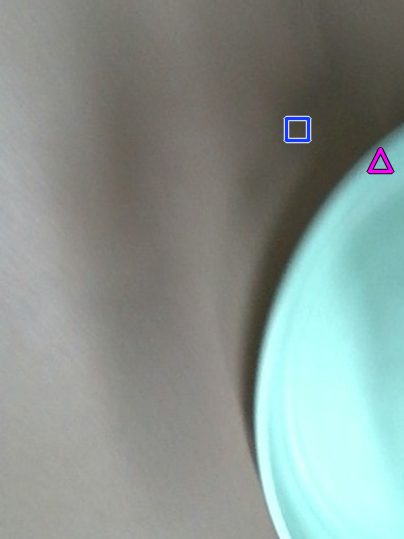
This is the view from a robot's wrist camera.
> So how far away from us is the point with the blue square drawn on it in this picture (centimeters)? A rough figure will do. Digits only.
19
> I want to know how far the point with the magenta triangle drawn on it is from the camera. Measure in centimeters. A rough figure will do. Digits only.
17
